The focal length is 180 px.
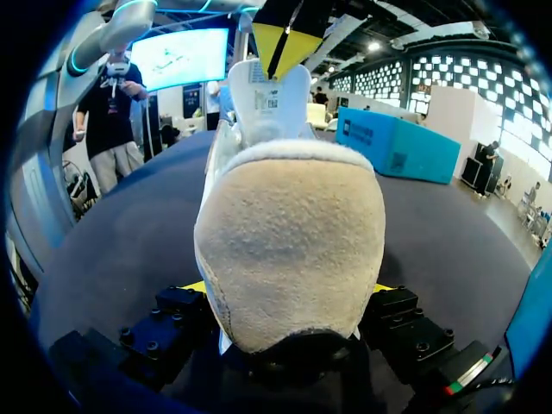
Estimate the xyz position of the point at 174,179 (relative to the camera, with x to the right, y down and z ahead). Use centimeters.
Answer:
(-22.4, -6.4, 30.4)

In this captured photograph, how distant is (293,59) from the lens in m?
0.083

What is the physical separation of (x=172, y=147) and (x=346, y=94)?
6684 millimetres

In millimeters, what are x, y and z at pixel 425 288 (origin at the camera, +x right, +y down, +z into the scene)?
(138, 77, 132)

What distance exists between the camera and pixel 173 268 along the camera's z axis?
0.141 m

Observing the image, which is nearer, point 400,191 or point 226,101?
point 400,191

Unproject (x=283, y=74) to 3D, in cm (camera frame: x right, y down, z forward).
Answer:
(-0.3, -8.5, 8.9)

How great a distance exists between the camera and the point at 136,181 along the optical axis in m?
0.301

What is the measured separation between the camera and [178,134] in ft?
10.592

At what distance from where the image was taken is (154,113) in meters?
2.052

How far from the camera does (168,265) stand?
0.144 m

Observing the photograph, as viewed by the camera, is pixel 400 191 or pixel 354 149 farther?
pixel 354 149

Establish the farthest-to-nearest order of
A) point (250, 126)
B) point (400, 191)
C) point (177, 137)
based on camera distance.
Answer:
point (177, 137) → point (400, 191) → point (250, 126)

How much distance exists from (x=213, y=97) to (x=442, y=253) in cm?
346.4

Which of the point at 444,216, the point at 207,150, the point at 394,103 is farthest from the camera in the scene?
the point at 394,103

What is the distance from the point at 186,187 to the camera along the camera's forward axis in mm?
276

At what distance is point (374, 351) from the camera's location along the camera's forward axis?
0.092m

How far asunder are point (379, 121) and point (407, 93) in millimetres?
6821

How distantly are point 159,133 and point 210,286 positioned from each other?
3405 millimetres

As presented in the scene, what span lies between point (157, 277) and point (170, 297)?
99 millimetres

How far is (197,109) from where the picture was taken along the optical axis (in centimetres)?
356.8

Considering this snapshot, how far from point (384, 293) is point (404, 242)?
0.152 m

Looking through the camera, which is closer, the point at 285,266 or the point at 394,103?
the point at 285,266
